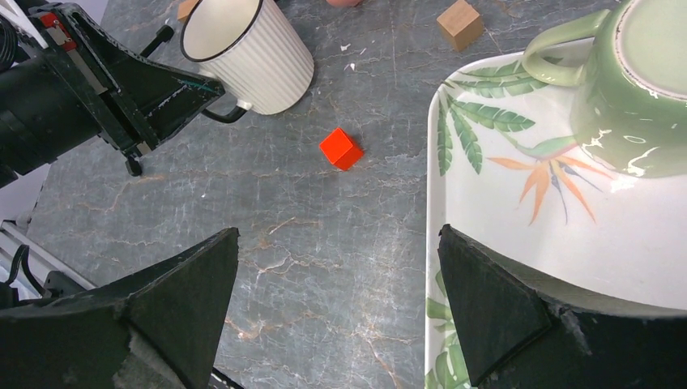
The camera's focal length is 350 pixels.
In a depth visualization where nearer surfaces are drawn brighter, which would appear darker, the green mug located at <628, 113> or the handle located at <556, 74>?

the handle

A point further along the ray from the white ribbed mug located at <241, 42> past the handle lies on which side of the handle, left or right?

right

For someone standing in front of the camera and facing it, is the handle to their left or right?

left

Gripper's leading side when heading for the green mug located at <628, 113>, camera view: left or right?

right

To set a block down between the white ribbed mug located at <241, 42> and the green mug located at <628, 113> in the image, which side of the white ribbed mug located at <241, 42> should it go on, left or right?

right

